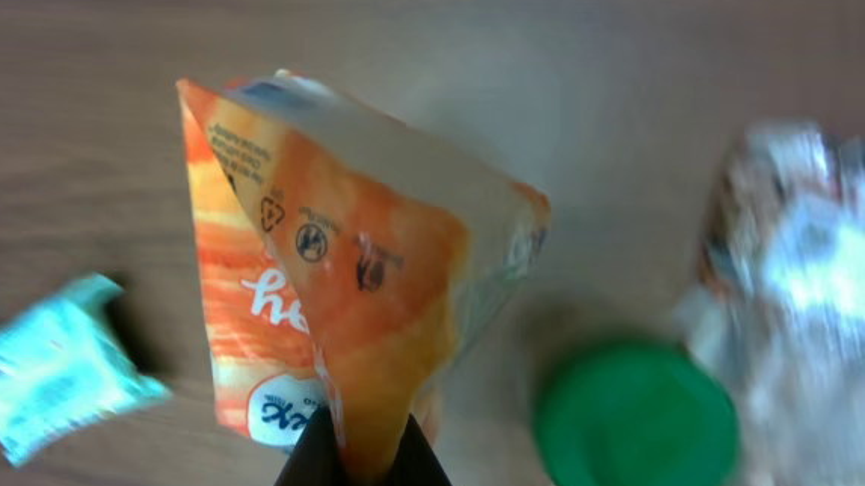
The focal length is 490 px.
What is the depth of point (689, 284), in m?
0.236
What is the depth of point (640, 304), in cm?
24.1
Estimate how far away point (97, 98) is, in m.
0.268
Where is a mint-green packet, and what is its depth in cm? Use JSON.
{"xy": [52, 376], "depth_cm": 26.9}
